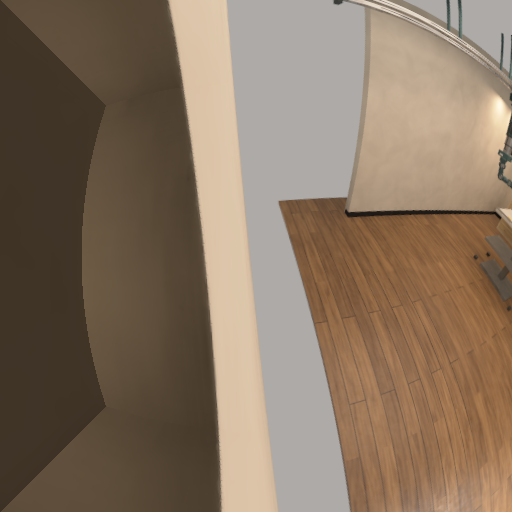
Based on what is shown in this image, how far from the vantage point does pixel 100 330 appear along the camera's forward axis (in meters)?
0.116

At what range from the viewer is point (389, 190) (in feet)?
8.537

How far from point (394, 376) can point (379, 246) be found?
5.184 ft

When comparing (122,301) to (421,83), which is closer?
(122,301)

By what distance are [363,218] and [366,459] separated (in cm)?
283.3

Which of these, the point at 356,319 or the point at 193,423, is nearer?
the point at 193,423

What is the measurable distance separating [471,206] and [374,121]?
311.7cm

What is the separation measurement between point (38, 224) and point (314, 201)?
11.034ft

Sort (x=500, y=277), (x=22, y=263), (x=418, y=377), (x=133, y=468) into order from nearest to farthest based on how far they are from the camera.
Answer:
(x=22, y=263), (x=133, y=468), (x=418, y=377), (x=500, y=277)

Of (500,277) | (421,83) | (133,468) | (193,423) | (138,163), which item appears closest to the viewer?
(133,468)

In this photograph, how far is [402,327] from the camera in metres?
1.687

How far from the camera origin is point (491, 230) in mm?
2594

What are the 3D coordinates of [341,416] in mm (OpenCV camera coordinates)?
(626, 1174, 1244)

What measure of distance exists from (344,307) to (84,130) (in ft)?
6.948

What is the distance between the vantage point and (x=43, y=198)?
7.4cm

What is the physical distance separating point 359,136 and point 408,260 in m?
1.589

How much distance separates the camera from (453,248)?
2.338 metres

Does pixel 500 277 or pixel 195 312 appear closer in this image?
pixel 195 312

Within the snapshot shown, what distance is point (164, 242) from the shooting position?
0.846 feet

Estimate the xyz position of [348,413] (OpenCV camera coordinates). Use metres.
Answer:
(0.683, 1.163, 1.252)

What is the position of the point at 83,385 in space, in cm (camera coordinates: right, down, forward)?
(-9.9, 7.4, 8.5)

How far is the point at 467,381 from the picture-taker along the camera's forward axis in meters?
1.147

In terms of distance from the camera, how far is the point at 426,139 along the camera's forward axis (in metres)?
2.024
